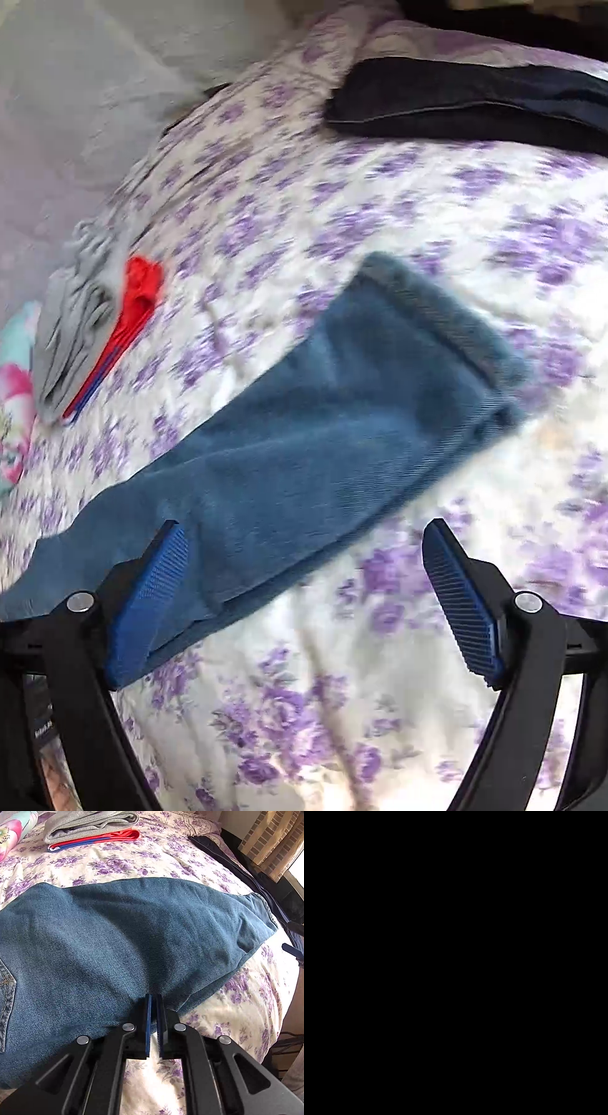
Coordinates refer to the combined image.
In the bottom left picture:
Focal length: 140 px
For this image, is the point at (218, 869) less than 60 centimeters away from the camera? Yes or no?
yes

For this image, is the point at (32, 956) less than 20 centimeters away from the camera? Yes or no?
yes

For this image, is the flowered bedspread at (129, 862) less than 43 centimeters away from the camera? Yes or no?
yes

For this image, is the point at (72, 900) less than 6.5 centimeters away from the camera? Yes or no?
no

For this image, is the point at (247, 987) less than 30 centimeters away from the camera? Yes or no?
yes

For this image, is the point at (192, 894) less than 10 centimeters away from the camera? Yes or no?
no

